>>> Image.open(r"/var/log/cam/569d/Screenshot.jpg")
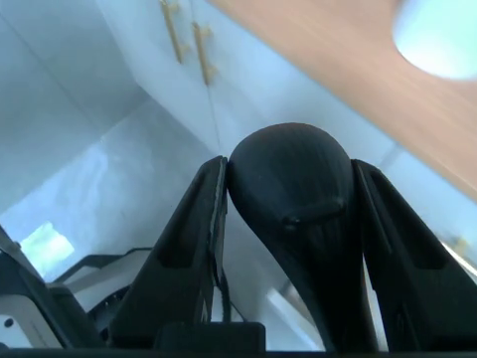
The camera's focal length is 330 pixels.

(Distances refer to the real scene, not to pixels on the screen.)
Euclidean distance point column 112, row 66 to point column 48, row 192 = 19.6in
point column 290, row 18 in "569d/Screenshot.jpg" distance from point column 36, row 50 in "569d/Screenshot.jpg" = 28.6in
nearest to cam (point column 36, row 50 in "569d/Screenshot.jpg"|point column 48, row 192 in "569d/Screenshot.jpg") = Point column 36, row 50 in "569d/Screenshot.jpg"
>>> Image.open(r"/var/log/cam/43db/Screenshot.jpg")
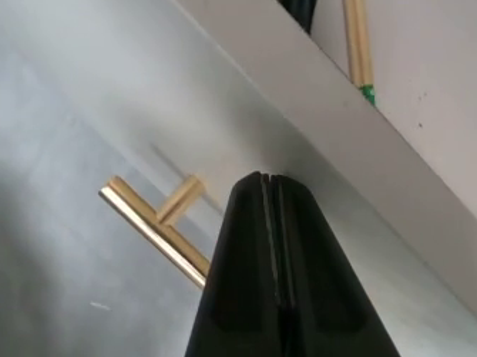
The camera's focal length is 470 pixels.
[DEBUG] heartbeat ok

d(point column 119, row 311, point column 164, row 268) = 3.3in
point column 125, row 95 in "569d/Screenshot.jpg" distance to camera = 46.0in
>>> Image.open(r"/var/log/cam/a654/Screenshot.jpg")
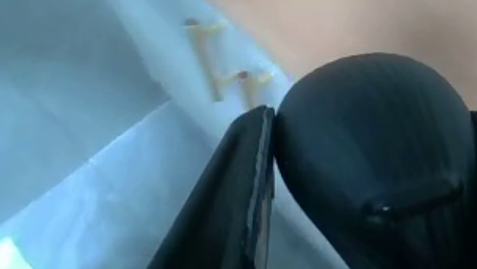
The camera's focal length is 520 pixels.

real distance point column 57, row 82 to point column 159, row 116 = 10.5in
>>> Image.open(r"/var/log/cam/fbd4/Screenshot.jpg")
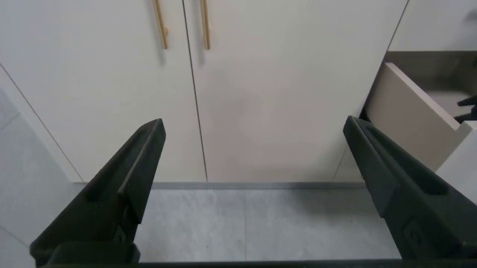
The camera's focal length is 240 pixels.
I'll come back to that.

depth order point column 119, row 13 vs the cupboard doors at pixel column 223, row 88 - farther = The cupboard doors at pixel column 223, row 88
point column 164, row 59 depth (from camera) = 19.4in
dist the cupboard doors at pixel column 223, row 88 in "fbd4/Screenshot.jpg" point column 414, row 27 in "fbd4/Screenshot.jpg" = 15.5in
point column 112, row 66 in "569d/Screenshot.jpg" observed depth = 41.3in
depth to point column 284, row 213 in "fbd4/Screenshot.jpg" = 33.0in
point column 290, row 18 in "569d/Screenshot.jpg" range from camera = 17.5in
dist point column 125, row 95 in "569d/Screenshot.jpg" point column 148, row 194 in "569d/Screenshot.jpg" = 14.0in
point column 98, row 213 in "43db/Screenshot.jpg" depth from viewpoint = 25.2in
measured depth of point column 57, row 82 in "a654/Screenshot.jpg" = 40.6in
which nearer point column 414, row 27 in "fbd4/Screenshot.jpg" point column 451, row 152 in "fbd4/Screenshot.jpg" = Point column 451, row 152 in "fbd4/Screenshot.jpg"
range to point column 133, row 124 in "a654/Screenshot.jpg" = 48.8in
